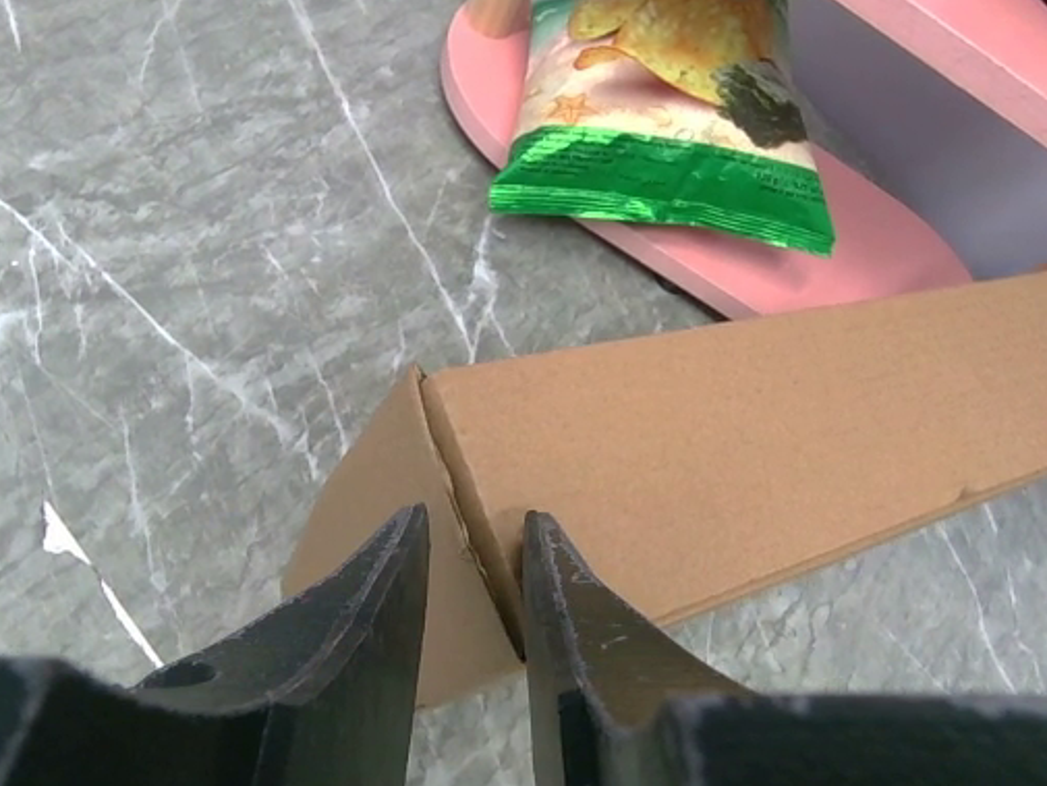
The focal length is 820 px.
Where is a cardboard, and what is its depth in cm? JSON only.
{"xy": [712, 461], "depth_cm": 17.7}
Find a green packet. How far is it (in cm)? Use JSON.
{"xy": [662, 119], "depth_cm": 39.0}
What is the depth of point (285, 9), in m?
0.459
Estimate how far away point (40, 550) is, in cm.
28.9
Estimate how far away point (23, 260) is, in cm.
33.5
